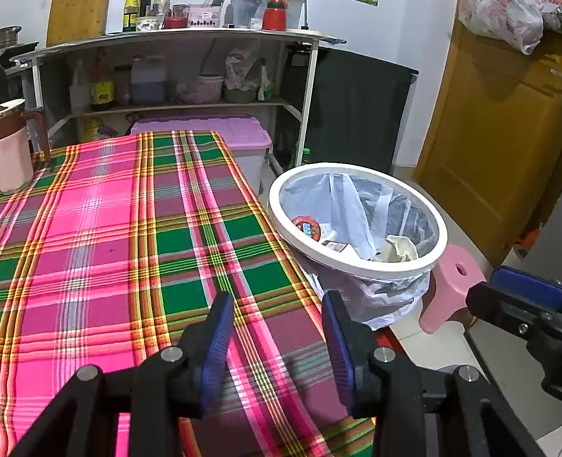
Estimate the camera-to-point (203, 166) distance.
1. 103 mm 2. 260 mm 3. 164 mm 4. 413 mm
4. 413 mm
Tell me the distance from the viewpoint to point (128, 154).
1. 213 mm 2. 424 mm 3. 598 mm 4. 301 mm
2. 424 mm
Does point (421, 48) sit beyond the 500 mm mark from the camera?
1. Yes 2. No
1. Yes
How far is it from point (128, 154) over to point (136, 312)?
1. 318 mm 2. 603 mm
1. 318 mm
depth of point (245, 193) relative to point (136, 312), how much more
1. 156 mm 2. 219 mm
1. 156 mm
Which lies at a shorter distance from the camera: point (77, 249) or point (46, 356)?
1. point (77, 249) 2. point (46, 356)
2. point (46, 356)
